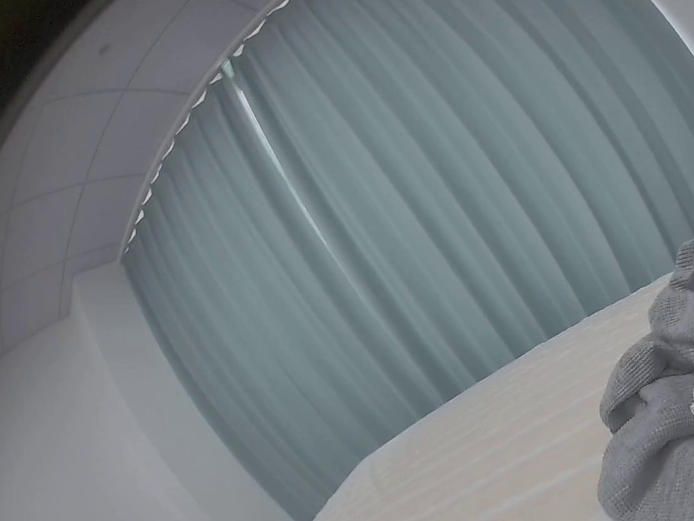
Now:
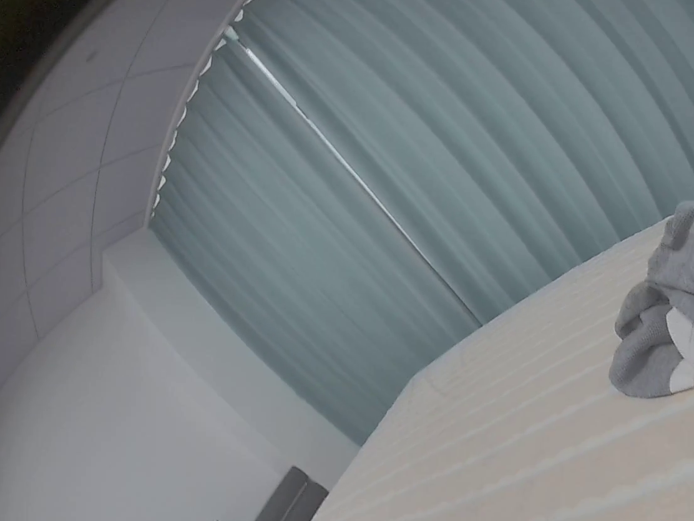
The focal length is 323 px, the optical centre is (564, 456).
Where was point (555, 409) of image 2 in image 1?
out of view
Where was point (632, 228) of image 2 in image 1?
[601, 304]
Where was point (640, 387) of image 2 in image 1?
[656, 518]
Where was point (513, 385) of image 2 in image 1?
[456, 490]
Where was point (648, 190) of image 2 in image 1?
[617, 264]
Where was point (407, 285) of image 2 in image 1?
[361, 360]
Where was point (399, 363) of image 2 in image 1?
[350, 444]
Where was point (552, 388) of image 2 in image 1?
[506, 504]
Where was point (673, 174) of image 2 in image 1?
[644, 247]
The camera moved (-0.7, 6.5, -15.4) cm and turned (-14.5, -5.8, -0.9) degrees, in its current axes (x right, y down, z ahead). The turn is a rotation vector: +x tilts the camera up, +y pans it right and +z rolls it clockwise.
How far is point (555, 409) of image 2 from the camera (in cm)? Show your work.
Same point in image 1: out of view, so can't triangulate
Estimated depth ≈ 42.2 cm
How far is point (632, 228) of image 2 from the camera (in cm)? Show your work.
Same point in image 1: (601, 304)
Lens distortion: too large to triangulate
Estimated depth ≈ 105.6 cm
